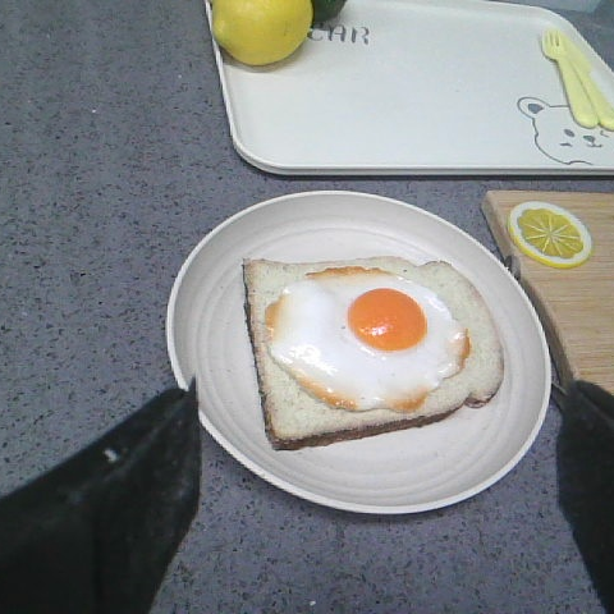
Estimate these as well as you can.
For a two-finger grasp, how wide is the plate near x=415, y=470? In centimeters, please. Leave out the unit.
20
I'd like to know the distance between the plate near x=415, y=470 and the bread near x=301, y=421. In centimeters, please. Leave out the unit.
6
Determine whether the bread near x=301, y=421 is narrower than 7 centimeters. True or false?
False.
